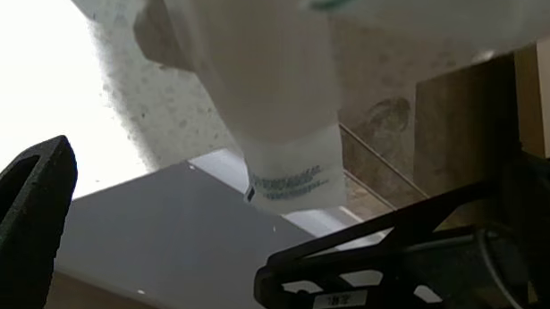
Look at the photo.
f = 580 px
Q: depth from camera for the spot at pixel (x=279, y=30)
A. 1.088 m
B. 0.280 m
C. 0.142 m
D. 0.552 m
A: C
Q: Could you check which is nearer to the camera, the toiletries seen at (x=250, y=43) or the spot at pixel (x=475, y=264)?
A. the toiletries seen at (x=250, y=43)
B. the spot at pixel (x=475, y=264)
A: A
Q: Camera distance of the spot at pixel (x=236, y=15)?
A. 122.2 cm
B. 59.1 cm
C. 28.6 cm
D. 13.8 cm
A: D
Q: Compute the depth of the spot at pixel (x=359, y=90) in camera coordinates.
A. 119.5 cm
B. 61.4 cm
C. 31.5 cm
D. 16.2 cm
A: D
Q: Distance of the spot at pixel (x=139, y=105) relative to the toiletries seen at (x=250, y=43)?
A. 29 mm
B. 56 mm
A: B
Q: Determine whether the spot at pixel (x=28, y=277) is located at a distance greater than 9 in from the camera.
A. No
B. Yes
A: A
